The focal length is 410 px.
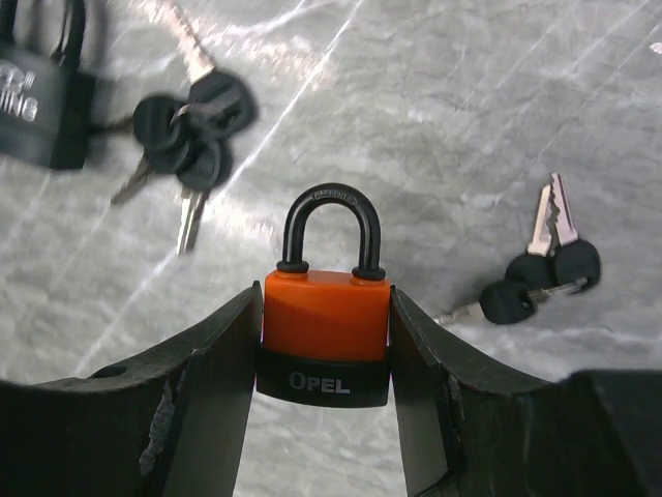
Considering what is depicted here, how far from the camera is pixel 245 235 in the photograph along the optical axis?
204mm

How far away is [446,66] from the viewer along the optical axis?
6.64 inches

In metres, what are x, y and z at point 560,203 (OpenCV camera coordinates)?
(0.097, -0.019, 0.176)

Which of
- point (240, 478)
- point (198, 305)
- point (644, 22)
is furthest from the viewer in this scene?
point (240, 478)

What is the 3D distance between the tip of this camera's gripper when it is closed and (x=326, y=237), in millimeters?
54

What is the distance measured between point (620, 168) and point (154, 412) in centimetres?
19.1

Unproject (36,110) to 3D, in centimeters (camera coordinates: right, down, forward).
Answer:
(-13.2, -6.0, 17.6)

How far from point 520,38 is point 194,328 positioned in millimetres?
162

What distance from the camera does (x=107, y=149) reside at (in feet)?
0.666

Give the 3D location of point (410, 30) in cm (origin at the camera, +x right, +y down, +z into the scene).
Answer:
(3.0, -8.9, 16.7)

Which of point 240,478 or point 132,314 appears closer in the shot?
point 132,314

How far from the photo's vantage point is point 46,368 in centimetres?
25.1

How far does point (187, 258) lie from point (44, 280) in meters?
0.093

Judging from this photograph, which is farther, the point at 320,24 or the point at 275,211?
the point at 275,211

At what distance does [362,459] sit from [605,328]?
14.6 cm

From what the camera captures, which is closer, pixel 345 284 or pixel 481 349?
pixel 345 284

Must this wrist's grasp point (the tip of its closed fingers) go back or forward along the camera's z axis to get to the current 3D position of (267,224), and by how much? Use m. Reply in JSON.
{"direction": "forward", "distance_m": 0.052}

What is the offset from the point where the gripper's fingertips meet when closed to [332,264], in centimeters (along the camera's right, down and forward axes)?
(0.2, -0.9, 5.2)

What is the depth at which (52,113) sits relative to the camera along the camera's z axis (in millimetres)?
177

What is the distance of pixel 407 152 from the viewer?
0.594ft

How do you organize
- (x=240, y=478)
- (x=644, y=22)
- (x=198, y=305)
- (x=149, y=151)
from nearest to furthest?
(x=644, y=22) < (x=149, y=151) < (x=198, y=305) < (x=240, y=478)

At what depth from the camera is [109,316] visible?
0.232 metres

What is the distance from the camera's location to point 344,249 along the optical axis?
0.650 feet

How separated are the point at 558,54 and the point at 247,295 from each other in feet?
0.499

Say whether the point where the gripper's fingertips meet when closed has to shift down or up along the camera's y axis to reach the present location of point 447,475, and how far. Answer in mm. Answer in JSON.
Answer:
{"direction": "down", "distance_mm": 20}

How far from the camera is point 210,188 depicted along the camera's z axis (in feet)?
0.654

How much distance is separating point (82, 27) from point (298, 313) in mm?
164
